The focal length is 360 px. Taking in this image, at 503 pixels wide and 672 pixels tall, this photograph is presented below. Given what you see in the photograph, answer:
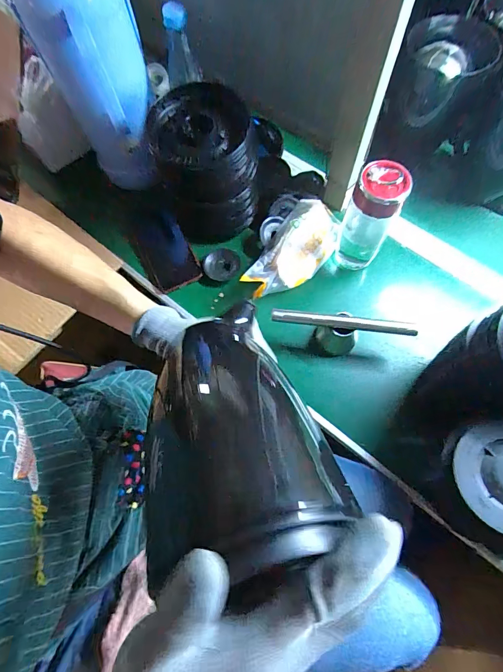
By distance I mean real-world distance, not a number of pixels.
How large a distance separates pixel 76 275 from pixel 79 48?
11.64 inches

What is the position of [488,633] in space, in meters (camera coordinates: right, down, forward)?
(0.328, 0.412, 0.498)

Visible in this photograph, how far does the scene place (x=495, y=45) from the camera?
1.723 feet

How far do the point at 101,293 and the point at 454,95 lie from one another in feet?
2.08

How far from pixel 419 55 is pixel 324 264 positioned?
1.184 feet

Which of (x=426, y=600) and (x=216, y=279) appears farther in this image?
(x=216, y=279)

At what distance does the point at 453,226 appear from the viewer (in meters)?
0.70

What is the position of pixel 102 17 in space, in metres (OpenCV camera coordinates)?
(-0.170, -0.362, 0.409)

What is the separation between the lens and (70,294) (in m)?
0.36

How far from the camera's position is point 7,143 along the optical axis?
607mm

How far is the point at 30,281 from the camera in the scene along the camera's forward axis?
0.36m

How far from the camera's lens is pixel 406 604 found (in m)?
0.36

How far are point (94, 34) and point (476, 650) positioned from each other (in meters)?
0.92

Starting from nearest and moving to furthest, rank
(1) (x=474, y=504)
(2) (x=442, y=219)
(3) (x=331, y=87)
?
(1) (x=474, y=504), (3) (x=331, y=87), (2) (x=442, y=219)

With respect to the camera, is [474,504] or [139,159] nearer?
[474,504]

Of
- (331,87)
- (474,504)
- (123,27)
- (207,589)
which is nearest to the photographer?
(207,589)

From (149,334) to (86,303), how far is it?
75mm

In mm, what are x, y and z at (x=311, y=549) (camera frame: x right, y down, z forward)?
(29, 103, 173)

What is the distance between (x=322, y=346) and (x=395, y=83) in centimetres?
47.7

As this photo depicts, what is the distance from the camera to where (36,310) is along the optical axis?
0.56 meters

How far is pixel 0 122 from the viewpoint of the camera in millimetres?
581

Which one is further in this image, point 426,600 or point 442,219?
point 442,219

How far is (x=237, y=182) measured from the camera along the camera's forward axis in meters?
0.52
